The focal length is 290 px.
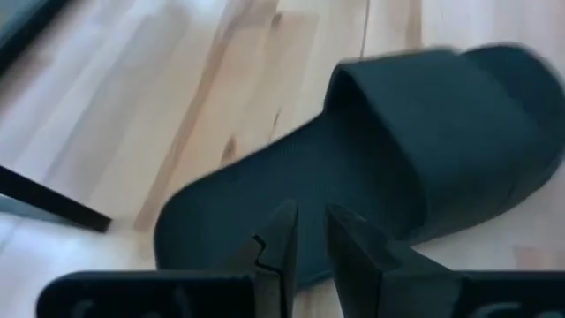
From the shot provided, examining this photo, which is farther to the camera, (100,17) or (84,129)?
(100,17)

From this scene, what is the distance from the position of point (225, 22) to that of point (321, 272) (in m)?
0.247

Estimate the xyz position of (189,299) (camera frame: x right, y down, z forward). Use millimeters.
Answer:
(-12, 17, 35)

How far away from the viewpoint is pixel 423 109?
0.435 ft

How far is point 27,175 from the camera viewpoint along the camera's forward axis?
21.8cm

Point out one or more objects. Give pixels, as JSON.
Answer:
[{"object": "black slide", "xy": [415, 150]}]

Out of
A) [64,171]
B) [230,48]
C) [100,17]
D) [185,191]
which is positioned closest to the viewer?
[185,191]

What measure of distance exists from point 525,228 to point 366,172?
0.085 metres

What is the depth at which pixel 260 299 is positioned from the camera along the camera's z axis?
0.036 metres

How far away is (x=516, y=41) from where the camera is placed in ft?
0.695

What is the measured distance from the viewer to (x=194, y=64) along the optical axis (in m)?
0.255

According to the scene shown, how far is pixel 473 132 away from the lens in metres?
0.129

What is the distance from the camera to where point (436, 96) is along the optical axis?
0.446 feet

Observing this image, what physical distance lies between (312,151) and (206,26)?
187 millimetres

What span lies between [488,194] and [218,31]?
0.840 ft

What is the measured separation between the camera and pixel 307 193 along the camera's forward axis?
0.554 feet

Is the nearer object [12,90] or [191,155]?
[191,155]

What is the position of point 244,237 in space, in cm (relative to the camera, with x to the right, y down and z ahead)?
(-2.3, 4.3, 16.1)
